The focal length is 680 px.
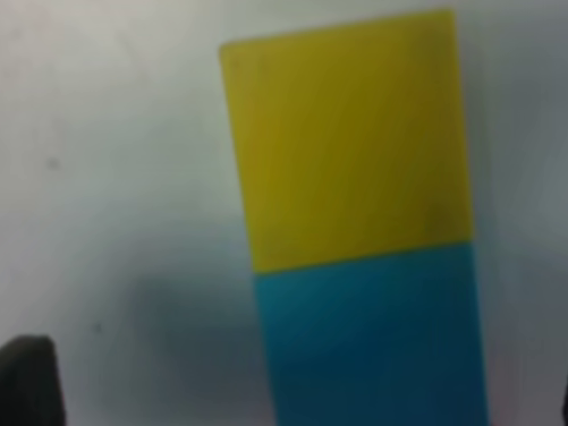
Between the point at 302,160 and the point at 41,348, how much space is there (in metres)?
0.06

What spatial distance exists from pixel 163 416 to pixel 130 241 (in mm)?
44

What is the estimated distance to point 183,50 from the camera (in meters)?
0.15

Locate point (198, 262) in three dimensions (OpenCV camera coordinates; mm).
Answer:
(-20, 12, 162)

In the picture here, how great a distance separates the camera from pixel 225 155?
6.12 inches

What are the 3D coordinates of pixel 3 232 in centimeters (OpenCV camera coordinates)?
(-6.3, 0.4, 15.5)

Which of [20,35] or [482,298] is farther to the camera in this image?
[482,298]

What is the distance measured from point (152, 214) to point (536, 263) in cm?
9.5

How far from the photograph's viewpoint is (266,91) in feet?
0.42

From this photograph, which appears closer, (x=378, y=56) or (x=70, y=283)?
(x=378, y=56)

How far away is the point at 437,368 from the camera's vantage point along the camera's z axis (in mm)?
141

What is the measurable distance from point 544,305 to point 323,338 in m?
0.07

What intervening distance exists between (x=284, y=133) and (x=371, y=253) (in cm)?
2.9

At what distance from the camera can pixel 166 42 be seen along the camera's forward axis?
148 millimetres

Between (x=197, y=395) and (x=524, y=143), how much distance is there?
0.10 meters

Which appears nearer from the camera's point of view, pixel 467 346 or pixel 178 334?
pixel 467 346

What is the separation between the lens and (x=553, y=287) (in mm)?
172

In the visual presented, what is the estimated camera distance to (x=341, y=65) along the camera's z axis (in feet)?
0.42

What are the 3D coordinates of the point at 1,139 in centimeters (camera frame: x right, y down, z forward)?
(-6.2, -1.6, 15.0)

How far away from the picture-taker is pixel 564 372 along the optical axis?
0.18 meters

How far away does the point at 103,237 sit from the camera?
15.9 cm
